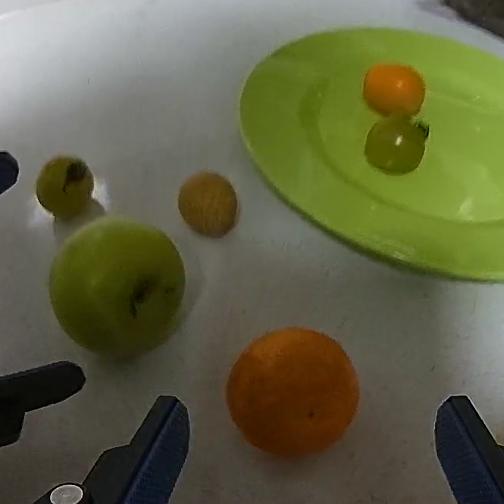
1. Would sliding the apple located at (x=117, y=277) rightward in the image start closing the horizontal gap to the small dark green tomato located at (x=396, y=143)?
Yes.
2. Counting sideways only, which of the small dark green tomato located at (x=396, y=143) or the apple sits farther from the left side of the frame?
The small dark green tomato.
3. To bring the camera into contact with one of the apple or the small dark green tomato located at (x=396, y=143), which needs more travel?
The small dark green tomato.
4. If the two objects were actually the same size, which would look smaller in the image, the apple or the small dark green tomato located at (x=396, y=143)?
The small dark green tomato.
